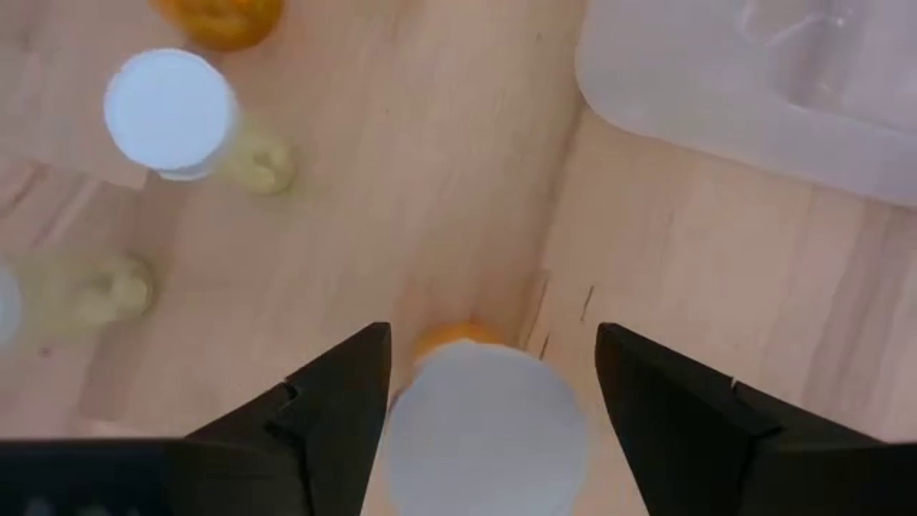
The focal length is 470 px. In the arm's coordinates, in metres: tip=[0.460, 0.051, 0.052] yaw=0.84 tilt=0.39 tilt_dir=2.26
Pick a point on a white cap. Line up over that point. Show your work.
White cap: pixel (169, 98)
Spot straight below the gripper: (501, 339)
Error right in the image ≈ -0.072 m
Error up in the image ≈ 0.051 m
Image right, in the arm's axes = (cos(yaw), sin(yaw)) = (cos(0.84), sin(0.84)) = (0.667, 0.745)
Image up, in the arm's axes = (-sin(yaw), cos(yaw)) = (-0.745, 0.667)
Move = error right * image right + error up * image up = -0.072 * (0.667, 0.745) + 0.051 * (-0.745, 0.667) = (-0.086, -0.020) m
Goal = tip + move = (0.460, 0.051) + (-0.086, -0.020) = (0.374, 0.031) m
Length of the move = sqrt((-0.086)^2 + (-0.020)^2) = 0.088 m
Lined up to begin with (within 0.02 m)? 0.088 >= 0.02, so no
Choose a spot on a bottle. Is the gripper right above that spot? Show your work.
Bottle: pixel (72, 293)
Spot straight below the gripper: (501, 339)
Error right in the image ≈ -0.118 m
Error up in the image ≈ 0.009 m
Image right, in the arm's axes = (cos(yaw), sin(yaw)) = (cos(0.84), sin(0.84)) = (0.667, 0.745)
Image up, in the arm's axes = (-sin(yaw), cos(yaw)) = (-0.745, 0.667)
Move = error right * image right + error up * image up = -0.118 * (0.667, 0.745) + 0.009 * (-0.745, 0.667) = (-0.085, -0.082) m
Goal = tip + move = (0.460, 0.051) + (-0.085, -0.082) = (0.375, -0.031) m
Length of the move = sqrt((-0.085)^2 + (-0.082)^2) = 0.118 m
Lined up (within 0.02 m)? 0.118 >= 0.02, so no
